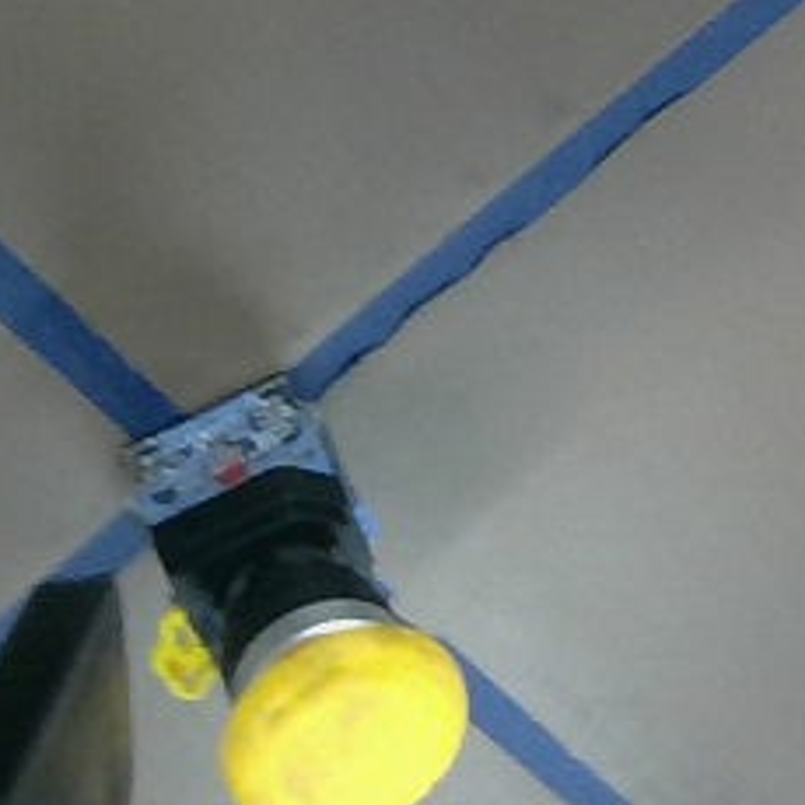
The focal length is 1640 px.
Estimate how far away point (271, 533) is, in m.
0.266
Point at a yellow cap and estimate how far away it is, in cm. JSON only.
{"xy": [344, 733], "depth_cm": 23.7}
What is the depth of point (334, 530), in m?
0.272
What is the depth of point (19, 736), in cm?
11.6
